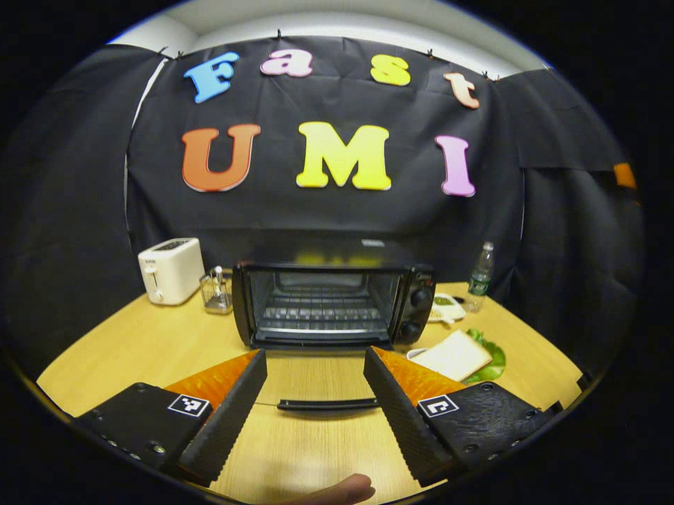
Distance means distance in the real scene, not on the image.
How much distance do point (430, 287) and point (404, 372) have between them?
25.2cm

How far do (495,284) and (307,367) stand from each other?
995mm

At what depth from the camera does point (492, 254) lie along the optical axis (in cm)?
46.8

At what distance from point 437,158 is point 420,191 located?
181mm

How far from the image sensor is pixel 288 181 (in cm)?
70.8

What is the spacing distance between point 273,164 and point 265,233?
274 mm

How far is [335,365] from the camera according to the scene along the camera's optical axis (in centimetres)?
33.4

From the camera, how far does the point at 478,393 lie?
0.062m

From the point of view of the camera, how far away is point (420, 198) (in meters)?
0.754

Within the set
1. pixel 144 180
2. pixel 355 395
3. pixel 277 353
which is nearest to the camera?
pixel 355 395

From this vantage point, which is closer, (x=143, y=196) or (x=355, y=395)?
(x=355, y=395)

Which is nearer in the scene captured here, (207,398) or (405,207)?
(207,398)

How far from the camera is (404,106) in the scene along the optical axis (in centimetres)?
68.9

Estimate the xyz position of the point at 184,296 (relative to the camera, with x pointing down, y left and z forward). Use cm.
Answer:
(12.8, 39.1, 47.0)

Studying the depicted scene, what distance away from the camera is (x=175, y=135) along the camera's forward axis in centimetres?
56.9

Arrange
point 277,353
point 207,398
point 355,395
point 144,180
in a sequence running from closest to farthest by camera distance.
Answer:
1. point 207,398
2. point 355,395
3. point 277,353
4. point 144,180

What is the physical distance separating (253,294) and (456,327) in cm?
43.2

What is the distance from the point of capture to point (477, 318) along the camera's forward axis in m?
0.464

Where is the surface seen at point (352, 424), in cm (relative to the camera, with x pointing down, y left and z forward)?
(25.5, -2.7, 21.0)

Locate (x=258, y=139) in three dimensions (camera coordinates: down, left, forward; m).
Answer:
(-0.453, 0.264, 0.655)

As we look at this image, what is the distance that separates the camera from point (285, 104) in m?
0.636

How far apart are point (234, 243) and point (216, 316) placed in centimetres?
35.3
